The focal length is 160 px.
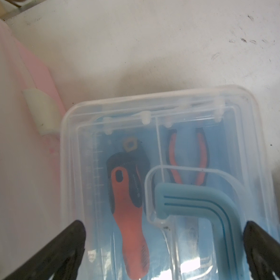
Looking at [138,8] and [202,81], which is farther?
[138,8]

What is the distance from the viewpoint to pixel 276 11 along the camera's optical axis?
218 mm

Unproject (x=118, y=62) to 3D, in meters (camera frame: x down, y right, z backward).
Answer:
(-0.112, -0.031, -0.254)

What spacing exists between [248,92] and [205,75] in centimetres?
6.6

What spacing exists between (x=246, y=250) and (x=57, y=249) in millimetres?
99

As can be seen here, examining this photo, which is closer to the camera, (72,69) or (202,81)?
(202,81)

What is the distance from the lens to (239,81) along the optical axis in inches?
8.48

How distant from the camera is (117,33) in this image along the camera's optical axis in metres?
0.261

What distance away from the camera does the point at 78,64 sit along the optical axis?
0.872ft

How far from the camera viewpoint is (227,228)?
0.091 m

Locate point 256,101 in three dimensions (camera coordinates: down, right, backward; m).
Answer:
(-0.052, 0.169, -0.207)

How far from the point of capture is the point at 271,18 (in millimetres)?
218

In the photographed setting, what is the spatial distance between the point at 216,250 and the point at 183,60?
228 mm

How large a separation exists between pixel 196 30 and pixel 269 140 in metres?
0.190

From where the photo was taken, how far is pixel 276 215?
18.7 centimetres

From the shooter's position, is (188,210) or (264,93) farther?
(264,93)

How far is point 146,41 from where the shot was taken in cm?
25.0
